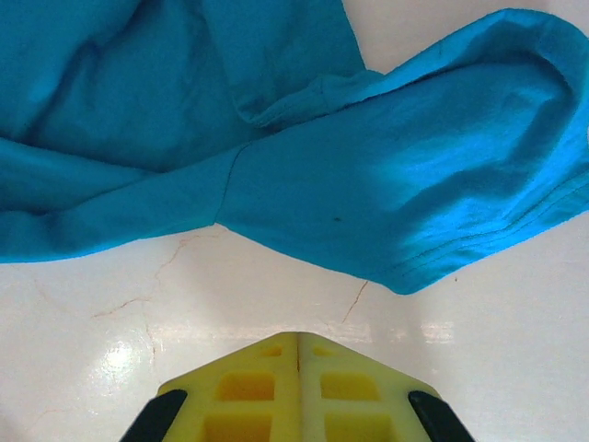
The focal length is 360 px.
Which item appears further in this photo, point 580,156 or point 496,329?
point 496,329

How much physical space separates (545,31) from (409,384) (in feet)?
0.471

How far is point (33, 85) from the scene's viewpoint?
194mm

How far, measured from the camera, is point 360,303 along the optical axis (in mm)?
201

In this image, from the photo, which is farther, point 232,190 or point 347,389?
point 232,190

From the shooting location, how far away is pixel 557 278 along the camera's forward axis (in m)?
0.182

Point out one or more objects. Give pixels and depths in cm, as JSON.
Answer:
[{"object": "short sleeve", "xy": [442, 175], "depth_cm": 16.5}]

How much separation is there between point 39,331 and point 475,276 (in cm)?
27.3

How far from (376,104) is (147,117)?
11.8 centimetres

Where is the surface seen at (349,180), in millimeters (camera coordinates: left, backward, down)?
(-28, -180, -20)

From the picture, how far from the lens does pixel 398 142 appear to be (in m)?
0.162

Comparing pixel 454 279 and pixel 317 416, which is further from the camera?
pixel 454 279

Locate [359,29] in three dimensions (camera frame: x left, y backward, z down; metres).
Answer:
(-0.032, -0.172, -0.092)

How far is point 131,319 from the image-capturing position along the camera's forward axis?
22.6cm

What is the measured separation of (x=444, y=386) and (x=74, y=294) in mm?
231

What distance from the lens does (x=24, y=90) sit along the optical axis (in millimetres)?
195

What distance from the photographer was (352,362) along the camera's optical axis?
0.244 ft

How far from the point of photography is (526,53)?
14.2 centimetres
